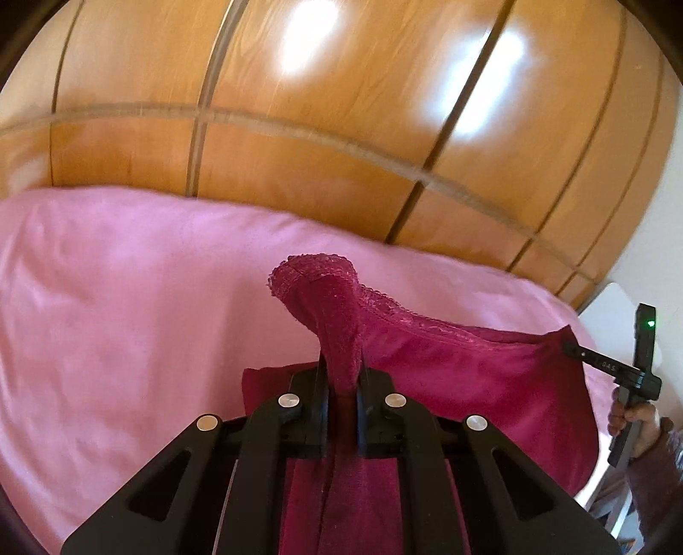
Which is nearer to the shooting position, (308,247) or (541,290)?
(308,247)

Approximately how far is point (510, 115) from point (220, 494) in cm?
56.4

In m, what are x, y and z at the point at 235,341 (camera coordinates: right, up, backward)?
(-0.095, -0.050, -0.212)

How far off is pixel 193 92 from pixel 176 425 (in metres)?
0.410

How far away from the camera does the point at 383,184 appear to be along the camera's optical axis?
0.429 meters

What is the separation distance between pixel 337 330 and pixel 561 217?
718 mm

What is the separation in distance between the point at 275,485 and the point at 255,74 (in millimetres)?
414

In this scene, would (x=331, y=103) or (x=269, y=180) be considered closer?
(x=331, y=103)

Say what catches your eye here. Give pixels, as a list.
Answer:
- crimson garment (468, 376)

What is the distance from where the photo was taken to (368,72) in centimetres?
28.2

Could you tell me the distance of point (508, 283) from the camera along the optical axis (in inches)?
22.27

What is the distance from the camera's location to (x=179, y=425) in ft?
0.466

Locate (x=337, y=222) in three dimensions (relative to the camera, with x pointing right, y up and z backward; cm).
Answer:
(-1.2, 11.3, -47.0)

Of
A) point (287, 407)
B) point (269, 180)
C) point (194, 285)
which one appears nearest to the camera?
point (287, 407)

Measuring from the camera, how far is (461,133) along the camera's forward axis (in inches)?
14.26

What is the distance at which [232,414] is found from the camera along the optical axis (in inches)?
6.56

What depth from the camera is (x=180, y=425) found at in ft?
0.468

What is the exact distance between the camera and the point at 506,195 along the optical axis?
0.455m
